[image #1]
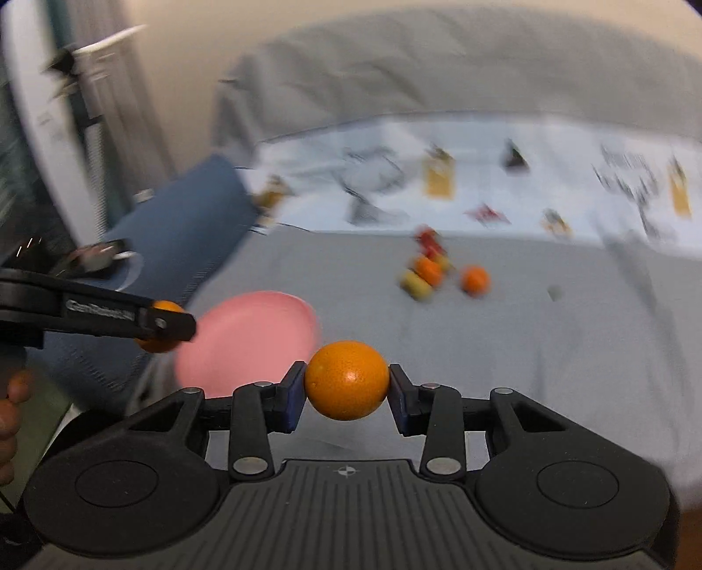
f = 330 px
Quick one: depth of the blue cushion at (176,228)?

498 millimeters

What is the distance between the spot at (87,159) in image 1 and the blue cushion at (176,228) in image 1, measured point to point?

659 millimeters

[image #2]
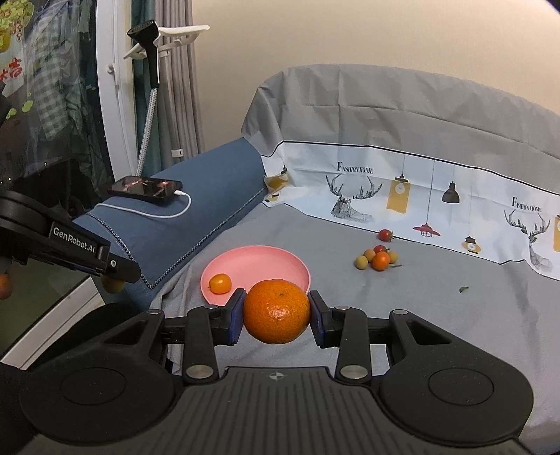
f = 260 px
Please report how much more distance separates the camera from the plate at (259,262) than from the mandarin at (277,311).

418 millimeters

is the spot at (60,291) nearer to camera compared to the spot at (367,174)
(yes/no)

No

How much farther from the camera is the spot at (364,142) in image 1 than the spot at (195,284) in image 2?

210 millimeters

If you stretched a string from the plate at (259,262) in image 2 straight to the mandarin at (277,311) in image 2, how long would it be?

420 millimeters

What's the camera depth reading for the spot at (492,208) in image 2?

595 millimeters

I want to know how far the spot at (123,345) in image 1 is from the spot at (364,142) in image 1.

607 millimeters

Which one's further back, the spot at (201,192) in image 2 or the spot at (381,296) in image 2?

The spot at (201,192) in image 2

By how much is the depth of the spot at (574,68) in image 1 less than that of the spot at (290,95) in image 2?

309 millimeters

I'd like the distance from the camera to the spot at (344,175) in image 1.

724 millimeters

